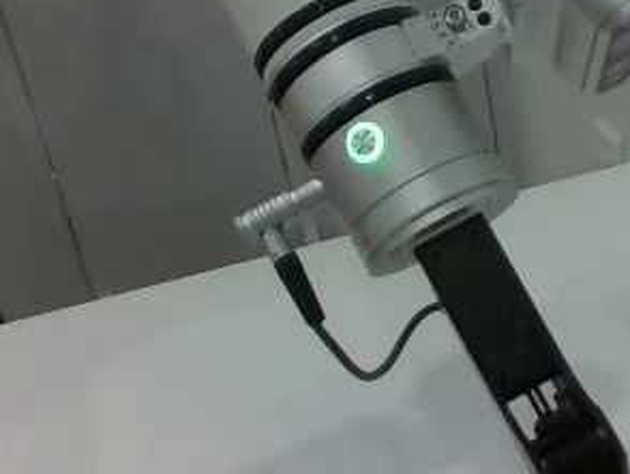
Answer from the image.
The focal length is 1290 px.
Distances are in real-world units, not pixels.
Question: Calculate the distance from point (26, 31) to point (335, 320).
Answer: They're about 1.372 meters apart.

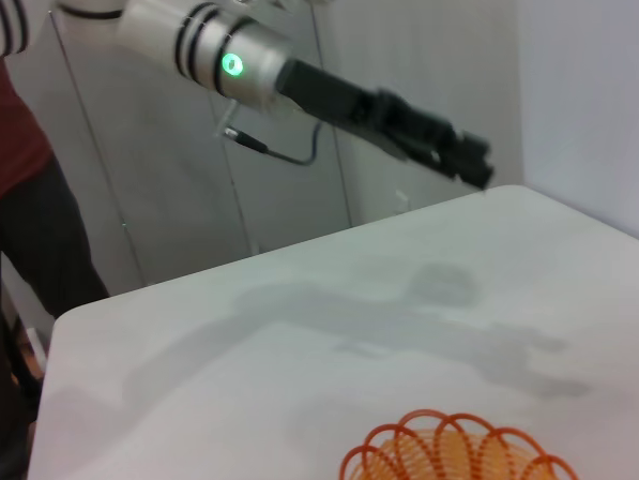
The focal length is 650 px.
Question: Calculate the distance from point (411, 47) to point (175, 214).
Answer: They're about 1.030 meters apart.

